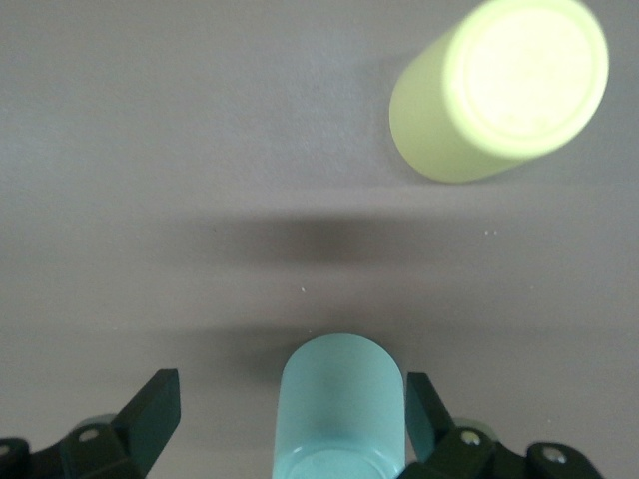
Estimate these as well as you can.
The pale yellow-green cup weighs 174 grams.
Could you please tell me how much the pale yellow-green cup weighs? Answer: It weighs 174 grams.
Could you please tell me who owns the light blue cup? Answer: I'm sorry, but I can't tell who owns it from the photo.
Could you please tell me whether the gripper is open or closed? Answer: It is open.
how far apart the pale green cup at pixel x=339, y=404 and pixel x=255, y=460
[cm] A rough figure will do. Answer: About 11 centimeters
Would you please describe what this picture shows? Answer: The picture shows a pale yellow-green cup and a light blue cup on a plain grey surface, with two black gripper fingers at the bottom edge.
